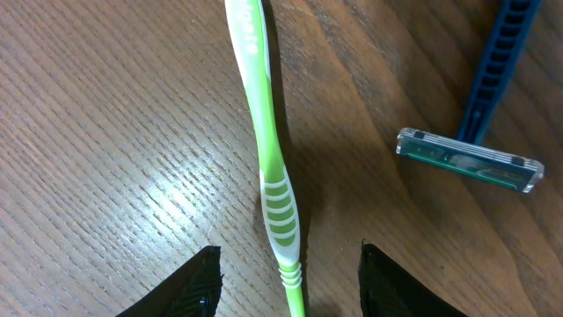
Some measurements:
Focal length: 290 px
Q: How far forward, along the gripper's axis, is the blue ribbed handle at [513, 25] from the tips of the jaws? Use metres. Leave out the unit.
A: 0.040
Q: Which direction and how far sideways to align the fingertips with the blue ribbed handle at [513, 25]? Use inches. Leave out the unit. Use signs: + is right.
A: +3.2
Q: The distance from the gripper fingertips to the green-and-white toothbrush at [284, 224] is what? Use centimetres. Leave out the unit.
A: 1.5
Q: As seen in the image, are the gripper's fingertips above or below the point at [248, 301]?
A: above
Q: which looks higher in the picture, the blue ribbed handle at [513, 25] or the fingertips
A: the blue ribbed handle at [513, 25]
